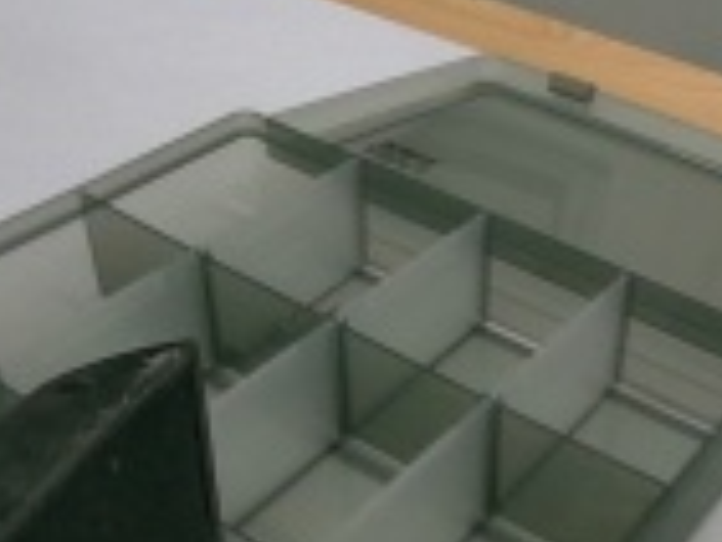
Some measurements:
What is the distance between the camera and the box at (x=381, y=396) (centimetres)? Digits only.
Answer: 28.9
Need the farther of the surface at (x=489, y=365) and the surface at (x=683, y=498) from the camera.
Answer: surface at (x=489, y=365)
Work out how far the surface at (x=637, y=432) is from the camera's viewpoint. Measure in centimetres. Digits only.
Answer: 30.5
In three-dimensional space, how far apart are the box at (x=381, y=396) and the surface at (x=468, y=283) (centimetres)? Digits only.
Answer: 5.6
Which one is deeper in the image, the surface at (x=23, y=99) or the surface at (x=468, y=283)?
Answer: surface at (x=23, y=99)
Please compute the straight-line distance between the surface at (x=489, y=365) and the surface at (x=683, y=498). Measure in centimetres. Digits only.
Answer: 10.5
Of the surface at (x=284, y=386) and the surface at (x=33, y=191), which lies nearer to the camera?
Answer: surface at (x=284, y=386)
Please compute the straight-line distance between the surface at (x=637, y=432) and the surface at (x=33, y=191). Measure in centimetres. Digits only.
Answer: 23.3
